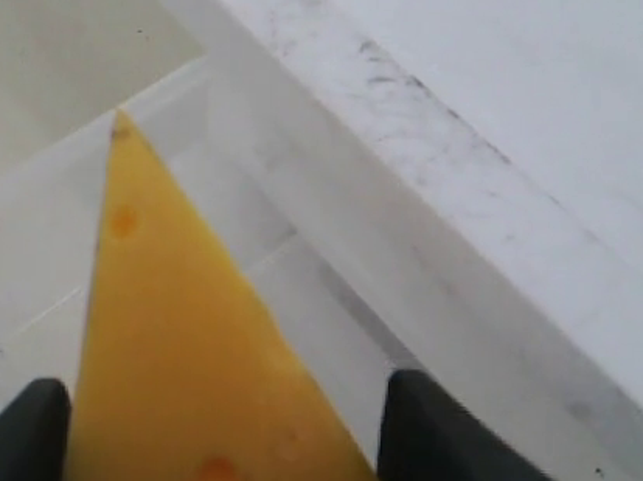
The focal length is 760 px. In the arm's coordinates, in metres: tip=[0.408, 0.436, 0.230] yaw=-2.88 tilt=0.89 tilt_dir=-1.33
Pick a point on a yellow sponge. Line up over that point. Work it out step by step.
Yellow sponge: at (174, 304)
Where the gripper would land: (222, 429)
Offset right in the picture ≈ -0.008 m
Offset up in the picture ≈ 0.017 m
Picture right, in the arm's axes = (cos(yaw), sin(yaw)) = (cos(-2.88), sin(-2.88)) = (-0.966, -0.259)
Picture up, in the arm's axes = (-sin(yaw), cos(yaw)) = (0.259, -0.966)
Move = offset right * picture right + offset up * picture up = -0.008 * (-0.966, -0.259) + 0.017 * (0.259, -0.966) = (0.012, -0.014) m
New position = tip + move = (0.408, 0.436) + (0.012, -0.014) = (0.420, 0.422) m
Length of the move = sqrt(0.012^2 + (-0.014)^2) = 0.018 m
Lined up before moving (within 0.02 m)? 0.018 < 0.02, so yes
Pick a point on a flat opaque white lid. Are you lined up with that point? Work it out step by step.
Flat opaque white lid: at (539, 87)
Where the gripper would land: (222, 429)
Offset right in the picture ≈ 0.064 m
Offset up in the picture ≈ 0.071 m
Picture right, in the arm's axes = (cos(yaw), sin(yaw)) = (cos(-2.88), sin(-2.88)) = (-0.966, -0.259)
Picture up, in the arm's axes = (-sin(yaw), cos(yaw)) = (0.259, -0.966)
Move = offset right * picture right + offset up * picture up = 0.064 * (-0.966, -0.259) + 0.071 * (0.259, -0.966) = (-0.043, -0.085) m
New position = tip + move = (0.408, 0.436) + (-0.043, -0.085) = (0.365, 0.351) m
Length of the move = sqrt((-0.043)^2 + (-0.085)^2) = 0.095 m
Lined up (within 0.02 m)? 0.095 >= 0.02, so no
